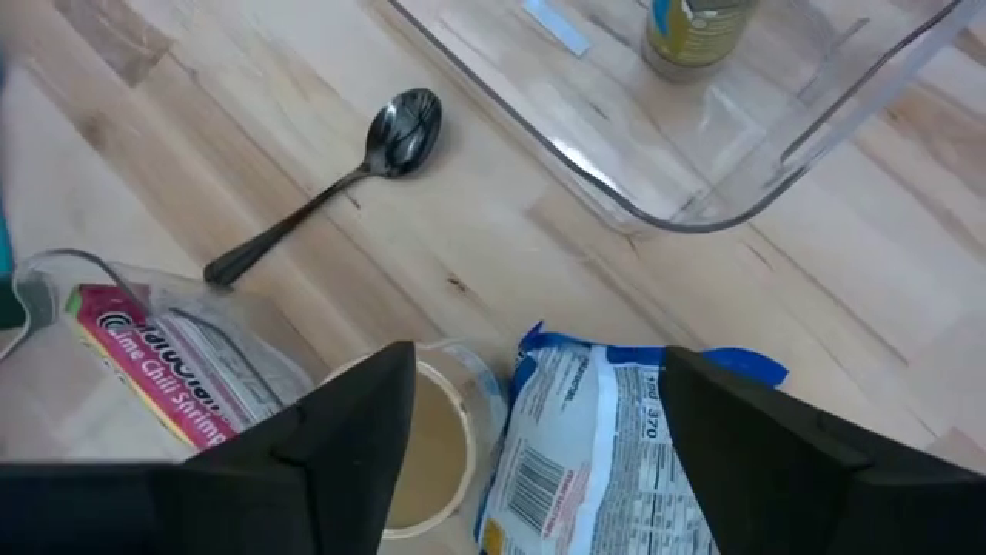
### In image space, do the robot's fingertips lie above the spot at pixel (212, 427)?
yes

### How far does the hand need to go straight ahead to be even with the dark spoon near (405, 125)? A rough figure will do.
17 centimetres

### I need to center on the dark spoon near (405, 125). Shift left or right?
left

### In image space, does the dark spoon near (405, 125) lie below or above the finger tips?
above

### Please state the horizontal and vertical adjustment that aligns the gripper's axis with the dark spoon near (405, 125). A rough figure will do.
6 centimetres left and 4 centimetres up

